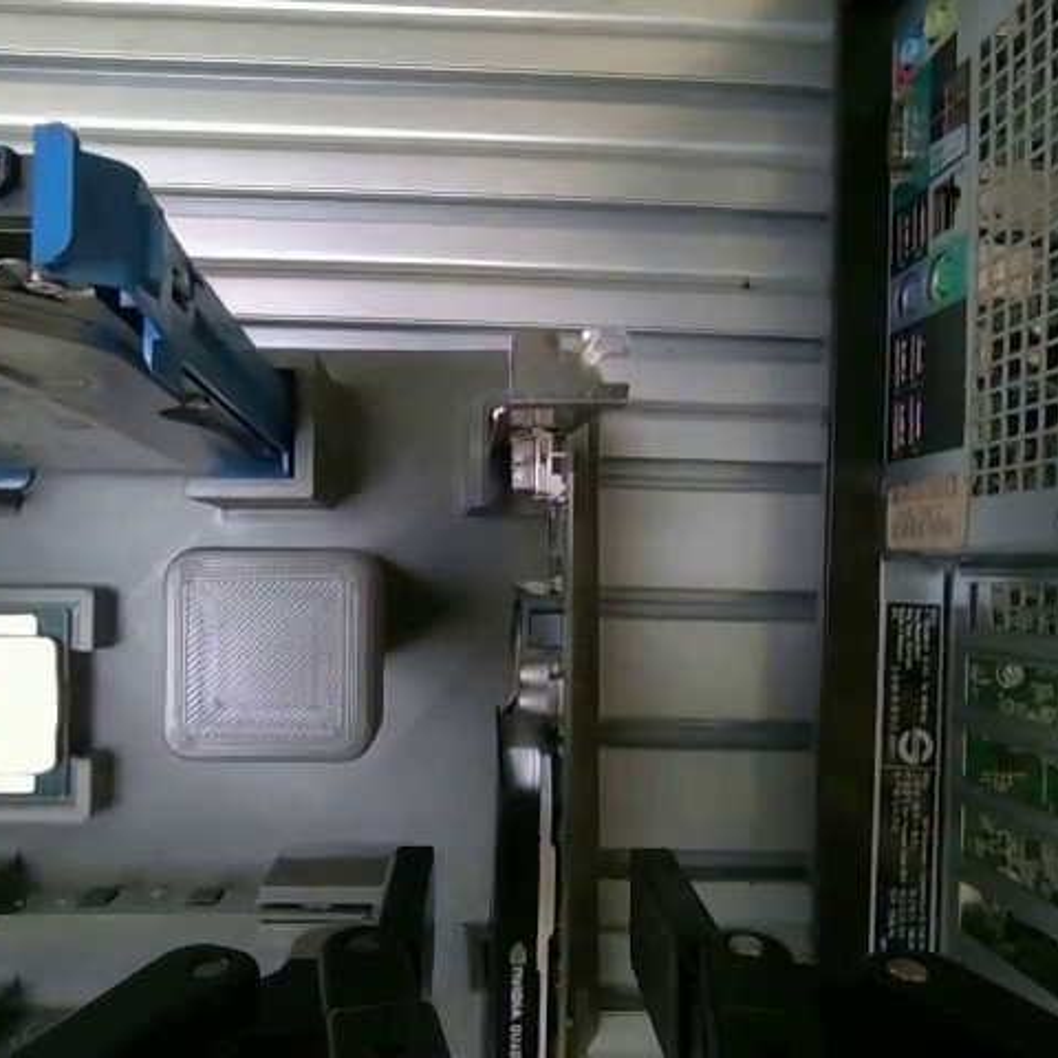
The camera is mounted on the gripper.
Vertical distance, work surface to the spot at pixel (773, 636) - 0.000 m
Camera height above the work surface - 0.258 m
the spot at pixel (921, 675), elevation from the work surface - 0.020 m
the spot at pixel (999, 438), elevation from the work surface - 0.065 m
